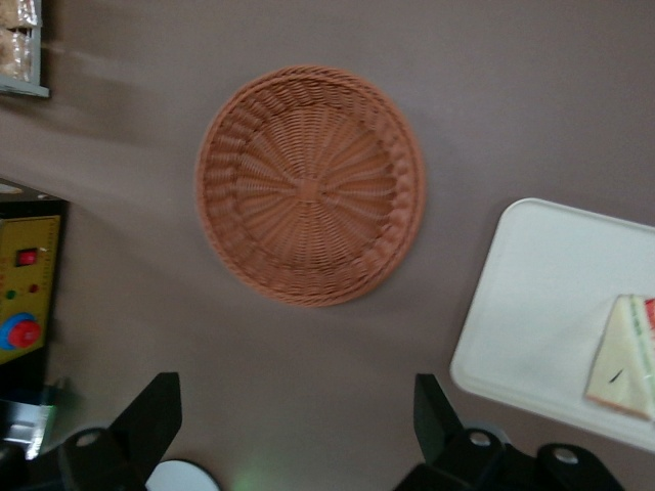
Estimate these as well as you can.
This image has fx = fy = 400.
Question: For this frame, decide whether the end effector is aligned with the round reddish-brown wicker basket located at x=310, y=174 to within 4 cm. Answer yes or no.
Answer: no

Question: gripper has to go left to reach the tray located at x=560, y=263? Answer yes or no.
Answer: no

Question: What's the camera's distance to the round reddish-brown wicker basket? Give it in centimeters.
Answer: 52.3 cm

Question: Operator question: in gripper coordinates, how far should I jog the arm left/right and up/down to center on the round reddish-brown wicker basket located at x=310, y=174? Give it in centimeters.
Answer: left by 1.2 cm / up by 9.1 cm

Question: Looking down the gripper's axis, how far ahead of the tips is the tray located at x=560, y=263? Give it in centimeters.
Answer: 32.4 cm

